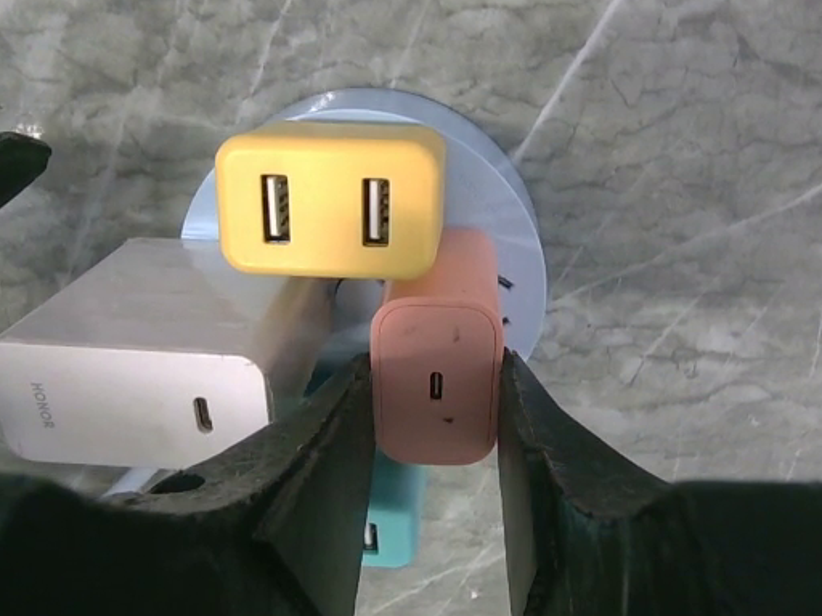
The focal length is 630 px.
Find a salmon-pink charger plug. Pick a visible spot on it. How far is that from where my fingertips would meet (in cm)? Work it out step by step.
Where the fingertips would meet: at (435, 368), depth ≈ 14.9 cm
Salmon-pink charger plug: at (437, 326), depth ≈ 12.7 cm
Forward = object depth - fingertip depth = 12.7 - 14.9 = -2.2 cm
Right of the fingertips ≈ 0.1 cm
Down from the fingertips ≈ -1.1 cm
Total distance = √(forward² + right² + down²) = √((-2.2)² + 0.1² + (-1.1)²) = 2.5 cm
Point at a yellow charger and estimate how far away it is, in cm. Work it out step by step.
Pixel: (320, 198)
Opposite edges: (218, 196), (442, 203)
Span in the image = √((442 - 218)² + (203 - 196)²) = 224 px
Physical span ≈ 4.0 cm
Depth = focal length · physical span / span in the image = 630 · 4.0 / 224 = 11.2 cm
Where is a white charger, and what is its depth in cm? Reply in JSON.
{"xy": [169, 353], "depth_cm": 11.7}
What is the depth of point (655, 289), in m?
0.201
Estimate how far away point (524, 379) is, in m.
0.121
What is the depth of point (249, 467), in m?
0.082
